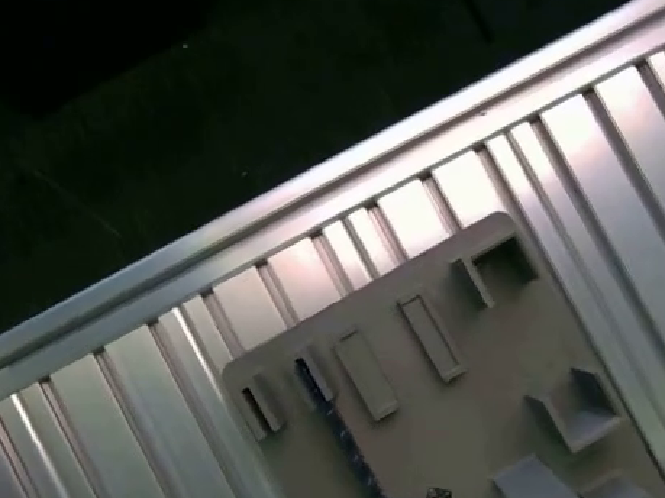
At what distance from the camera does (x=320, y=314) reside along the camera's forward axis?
359mm

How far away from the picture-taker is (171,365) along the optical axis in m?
0.37

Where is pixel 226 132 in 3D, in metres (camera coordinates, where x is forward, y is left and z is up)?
(1.199, 0.211, 0.234)

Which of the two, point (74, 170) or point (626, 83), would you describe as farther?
point (74, 170)

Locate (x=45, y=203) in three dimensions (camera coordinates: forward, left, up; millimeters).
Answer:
(1223, 583, 91)

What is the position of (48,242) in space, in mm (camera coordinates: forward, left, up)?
(1212, 575, 11)

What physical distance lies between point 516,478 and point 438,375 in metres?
0.07

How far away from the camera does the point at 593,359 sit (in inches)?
13.46

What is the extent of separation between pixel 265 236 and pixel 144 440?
0.500 ft

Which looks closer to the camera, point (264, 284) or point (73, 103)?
point (264, 284)

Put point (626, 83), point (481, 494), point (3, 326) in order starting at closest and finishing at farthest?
point (481, 494)
point (626, 83)
point (3, 326)

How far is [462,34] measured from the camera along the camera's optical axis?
116.6cm

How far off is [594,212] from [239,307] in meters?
0.23

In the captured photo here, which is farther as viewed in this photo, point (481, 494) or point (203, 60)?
point (203, 60)

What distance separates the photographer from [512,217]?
358 mm

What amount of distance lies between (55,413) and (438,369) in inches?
9.75

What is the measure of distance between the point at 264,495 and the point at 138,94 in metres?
1.05

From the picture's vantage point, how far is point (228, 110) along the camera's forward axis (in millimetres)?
1204

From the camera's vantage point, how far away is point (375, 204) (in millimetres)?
374

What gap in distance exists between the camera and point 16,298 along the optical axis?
3.953ft

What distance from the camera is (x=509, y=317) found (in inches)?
13.68

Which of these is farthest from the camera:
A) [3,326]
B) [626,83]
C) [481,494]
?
[3,326]

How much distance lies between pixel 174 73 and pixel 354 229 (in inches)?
38.72
